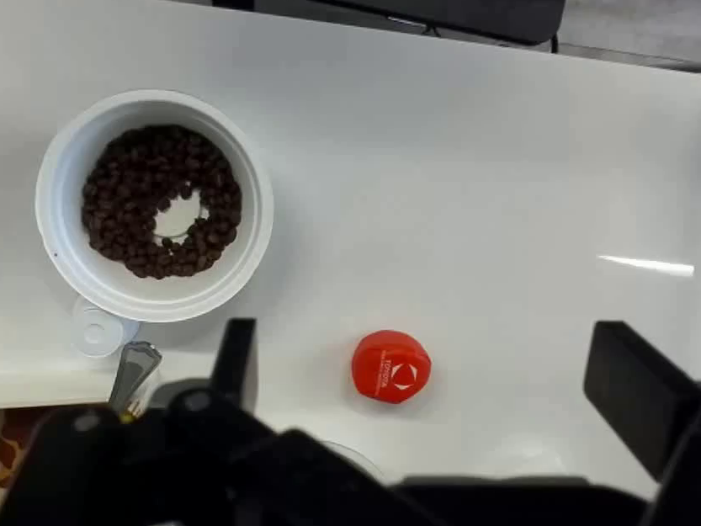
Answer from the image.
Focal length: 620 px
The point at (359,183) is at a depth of 47.5 centimetres.
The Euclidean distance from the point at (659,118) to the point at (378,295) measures 26.0 centimetres.
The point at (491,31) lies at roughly 51.3 centimetres from the camera.
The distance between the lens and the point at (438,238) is 49.2 centimetres.
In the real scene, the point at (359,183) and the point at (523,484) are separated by 38.9 centimetres, point to point.
